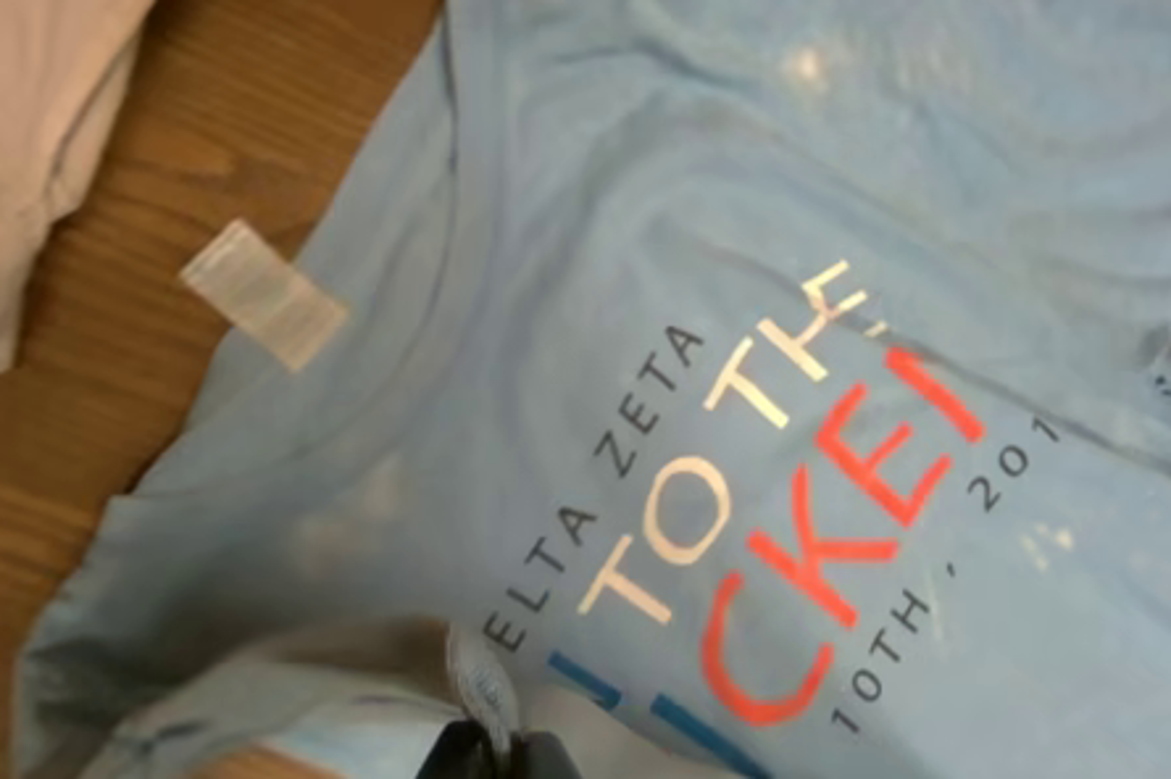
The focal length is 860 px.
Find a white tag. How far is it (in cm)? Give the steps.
Position in the image: (277, 306)
Edges: (207, 248), (325, 345)
Size in the image = √((325 - 207)² + (345 - 248)²) = 153 px
Real size ≈ 4.8 cm
Depth = focal length × real size / size in the image = 860 × 4.8 / 153 = 27.0 cm
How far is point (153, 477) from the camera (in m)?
0.261
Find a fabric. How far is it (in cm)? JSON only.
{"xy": [774, 253], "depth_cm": 31.3}
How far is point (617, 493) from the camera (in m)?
0.298
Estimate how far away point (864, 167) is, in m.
0.320
